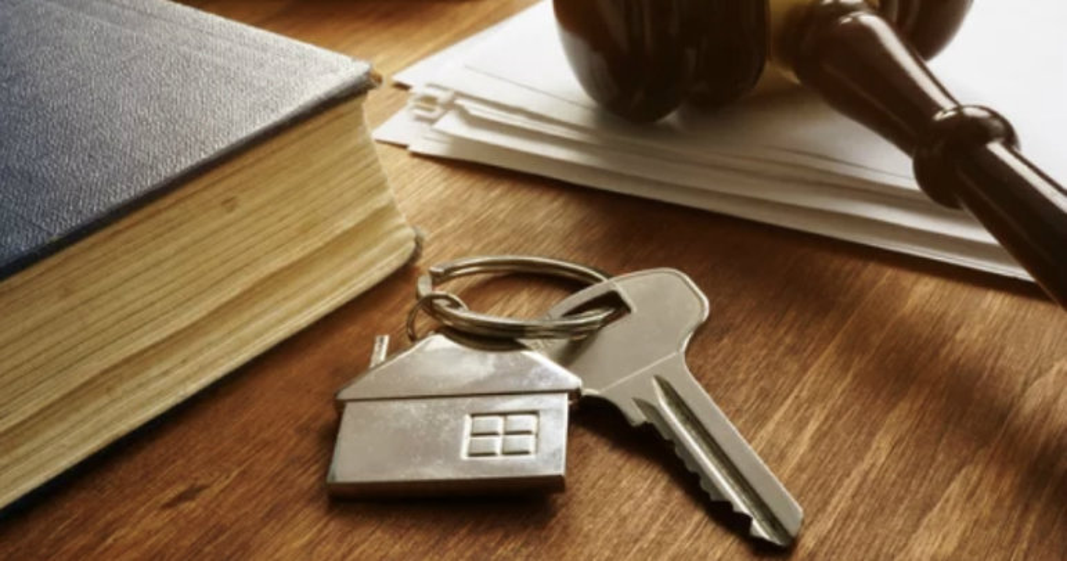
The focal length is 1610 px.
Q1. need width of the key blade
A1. about 8 millimeters

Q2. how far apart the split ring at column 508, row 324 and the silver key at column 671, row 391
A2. about 26 millimeters

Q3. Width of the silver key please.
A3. about 20 millimeters

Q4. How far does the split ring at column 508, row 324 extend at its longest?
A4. about 30 millimeters

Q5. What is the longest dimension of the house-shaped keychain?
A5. about 33 millimeters

